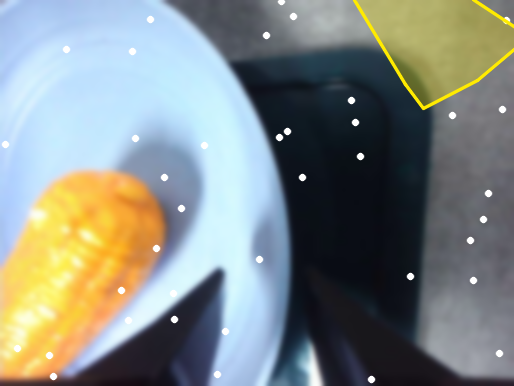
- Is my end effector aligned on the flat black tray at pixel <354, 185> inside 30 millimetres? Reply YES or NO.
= NO
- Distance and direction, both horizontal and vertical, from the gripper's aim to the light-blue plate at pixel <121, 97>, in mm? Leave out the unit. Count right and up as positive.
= -66, +52
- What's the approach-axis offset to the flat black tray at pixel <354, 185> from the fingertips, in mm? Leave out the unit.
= 17
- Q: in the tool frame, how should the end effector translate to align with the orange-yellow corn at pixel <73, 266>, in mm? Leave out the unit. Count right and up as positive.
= -67, +3
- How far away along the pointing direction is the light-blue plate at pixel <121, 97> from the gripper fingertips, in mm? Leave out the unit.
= 67
